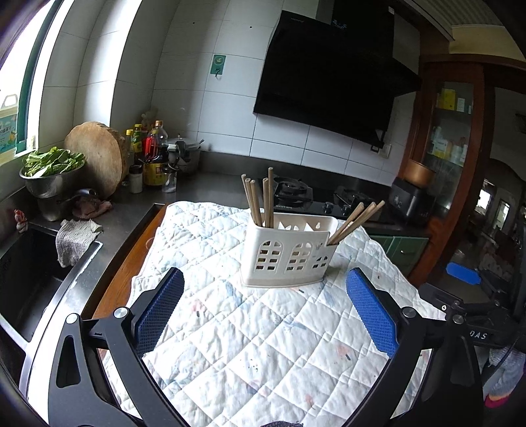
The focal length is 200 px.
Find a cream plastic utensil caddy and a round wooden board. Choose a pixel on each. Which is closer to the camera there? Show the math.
Cream plastic utensil caddy: at (280, 257), depth ≈ 38.1 cm
Round wooden board: at (103, 146), depth ≈ 51.1 cm
Comparison: 38.1 < 51.1
Closer: cream plastic utensil caddy
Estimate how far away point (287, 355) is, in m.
0.268
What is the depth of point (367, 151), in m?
1.291
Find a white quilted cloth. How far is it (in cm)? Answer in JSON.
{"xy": [240, 356], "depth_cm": 25.3}
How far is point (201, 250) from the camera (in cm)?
47.8
